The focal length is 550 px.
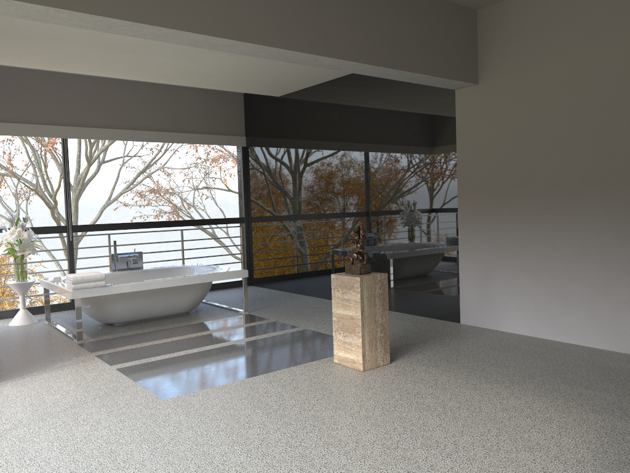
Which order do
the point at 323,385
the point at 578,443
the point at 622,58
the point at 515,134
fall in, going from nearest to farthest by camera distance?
the point at 578,443, the point at 323,385, the point at 622,58, the point at 515,134

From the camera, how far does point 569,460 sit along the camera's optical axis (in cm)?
255

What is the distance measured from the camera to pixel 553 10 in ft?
14.9

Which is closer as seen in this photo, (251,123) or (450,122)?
(450,122)

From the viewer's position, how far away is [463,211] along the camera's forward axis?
536cm

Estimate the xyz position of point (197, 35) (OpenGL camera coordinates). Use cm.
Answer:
(-73, 122, -340)

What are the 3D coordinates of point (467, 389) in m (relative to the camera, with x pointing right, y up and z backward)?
(0.99, -1.03, -3.55)

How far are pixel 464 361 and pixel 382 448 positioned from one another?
1632 millimetres

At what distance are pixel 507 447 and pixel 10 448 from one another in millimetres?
2587

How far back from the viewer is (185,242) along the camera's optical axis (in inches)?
379

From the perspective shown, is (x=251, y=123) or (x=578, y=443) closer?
(x=578, y=443)

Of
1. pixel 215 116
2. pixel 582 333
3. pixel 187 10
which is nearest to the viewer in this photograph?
pixel 187 10

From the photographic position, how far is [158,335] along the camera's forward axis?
5376 mm

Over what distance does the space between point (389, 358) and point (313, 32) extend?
2.48 meters

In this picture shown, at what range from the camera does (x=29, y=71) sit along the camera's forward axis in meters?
6.62

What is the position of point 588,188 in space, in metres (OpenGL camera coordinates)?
(2.20, 0.34, -4.39)

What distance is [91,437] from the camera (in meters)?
3.00

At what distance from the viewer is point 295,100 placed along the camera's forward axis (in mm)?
7422

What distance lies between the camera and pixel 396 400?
341 centimetres

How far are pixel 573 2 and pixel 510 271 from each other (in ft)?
7.55

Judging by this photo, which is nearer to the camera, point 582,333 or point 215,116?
point 582,333

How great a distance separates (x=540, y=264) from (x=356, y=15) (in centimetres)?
261

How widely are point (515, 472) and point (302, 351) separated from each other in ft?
7.85
